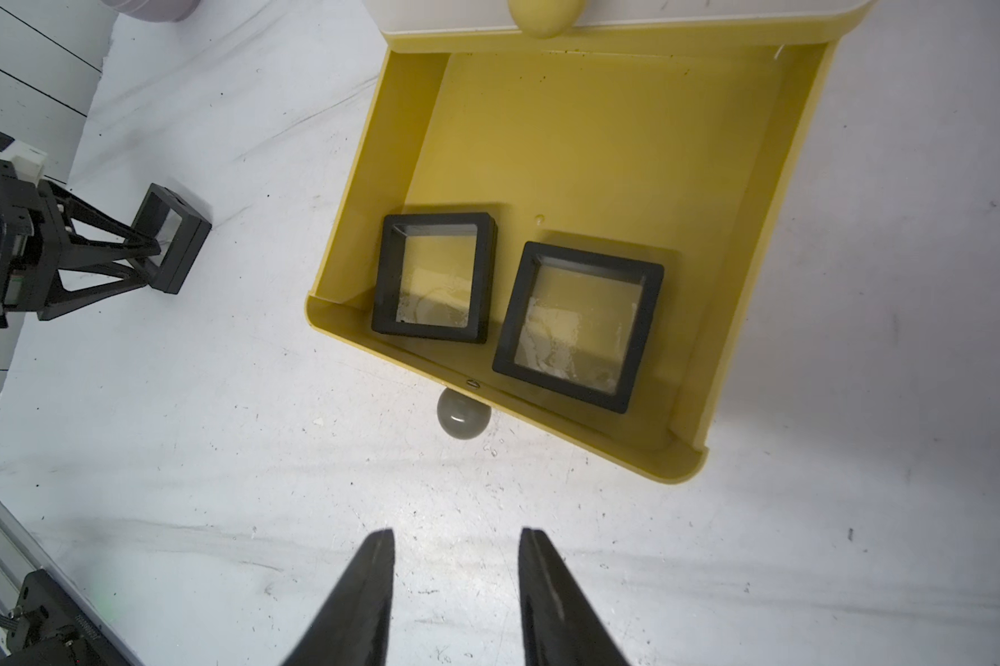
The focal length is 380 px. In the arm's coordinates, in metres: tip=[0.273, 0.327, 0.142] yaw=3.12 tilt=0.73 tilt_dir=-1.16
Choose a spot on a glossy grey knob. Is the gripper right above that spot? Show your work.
Glossy grey knob: pixel (464, 414)
Spot straight below the gripper: (537, 475)
Offset right in the picture ≈ -0.030 m
Offset up in the picture ≈ 0.031 m
Picture right, in the arm's axes = (cos(yaw), sin(yaw)) = (cos(3.12), sin(3.12)) = (-1.000, 0.022)
Picture up, in the arm's axes = (-sin(yaw), cos(yaw)) = (-0.022, -1.000)
Move = offset right * picture right + offset up * picture up = -0.030 * (-1.000, 0.022) + 0.031 * (-0.022, -1.000) = (0.029, -0.032) m
Target = tip + move = (0.273, 0.327) + (0.029, -0.032) = (0.302, 0.295) m
Length of the move = sqrt(0.029^2 + (-0.032)^2) = 0.043 m
Lined up (within 0.02 m)? 0.043 >= 0.02, so no
